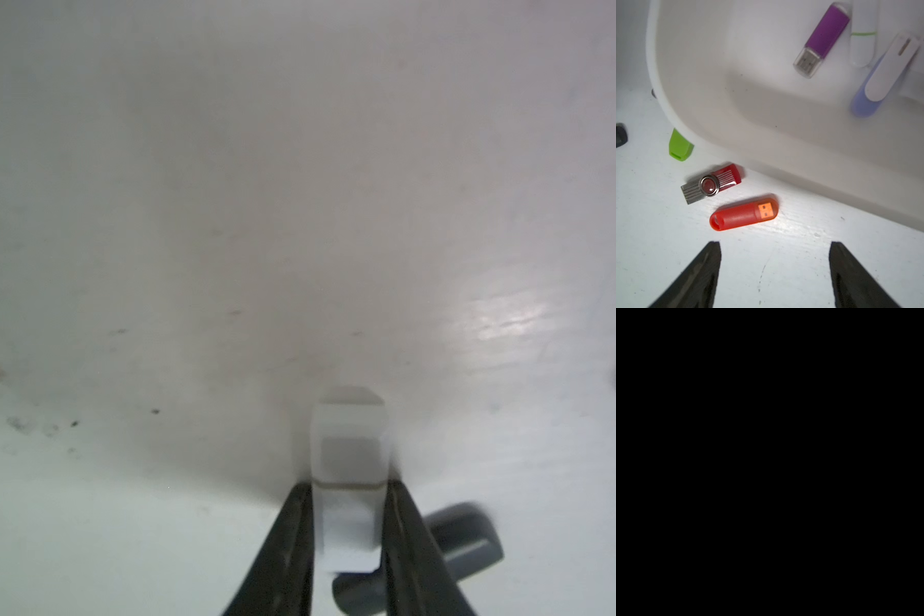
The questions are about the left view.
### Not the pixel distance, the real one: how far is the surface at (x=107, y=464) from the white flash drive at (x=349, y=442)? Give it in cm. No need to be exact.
6 centimeters

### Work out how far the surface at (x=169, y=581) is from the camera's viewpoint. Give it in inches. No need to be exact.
5 inches

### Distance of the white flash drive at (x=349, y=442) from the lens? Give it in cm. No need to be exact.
8 centimeters

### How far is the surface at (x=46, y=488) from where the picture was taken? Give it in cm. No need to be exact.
11 centimeters

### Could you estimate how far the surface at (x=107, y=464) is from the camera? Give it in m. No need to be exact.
0.10 meters

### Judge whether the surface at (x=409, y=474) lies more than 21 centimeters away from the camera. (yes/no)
No

